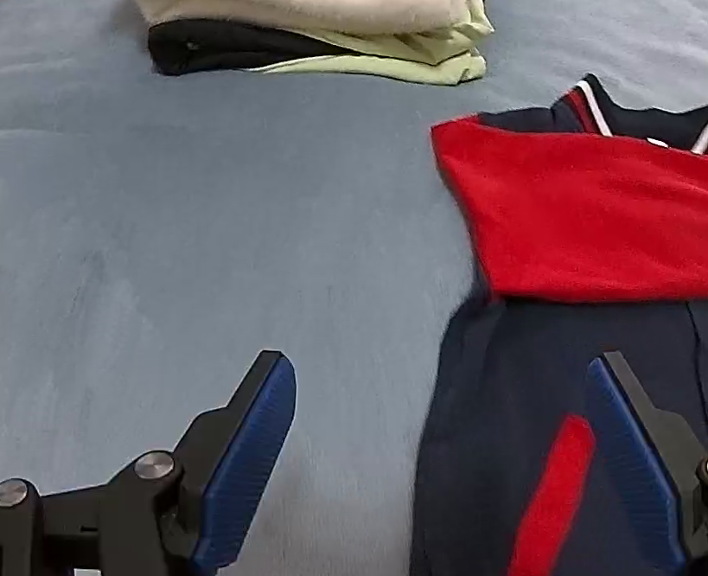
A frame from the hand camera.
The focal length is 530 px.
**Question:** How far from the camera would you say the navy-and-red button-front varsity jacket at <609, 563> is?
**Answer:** 18.4 cm

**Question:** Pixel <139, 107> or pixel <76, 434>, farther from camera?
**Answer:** Pixel <139, 107>

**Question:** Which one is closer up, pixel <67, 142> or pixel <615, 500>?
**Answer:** Pixel <615, 500>

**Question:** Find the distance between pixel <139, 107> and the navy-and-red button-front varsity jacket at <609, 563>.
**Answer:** 39.7 cm

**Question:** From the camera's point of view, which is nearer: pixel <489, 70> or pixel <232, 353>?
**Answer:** Pixel <232, 353>

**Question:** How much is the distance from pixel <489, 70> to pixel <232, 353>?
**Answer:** 28.1 cm

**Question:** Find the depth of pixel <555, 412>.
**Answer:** 22.5 cm

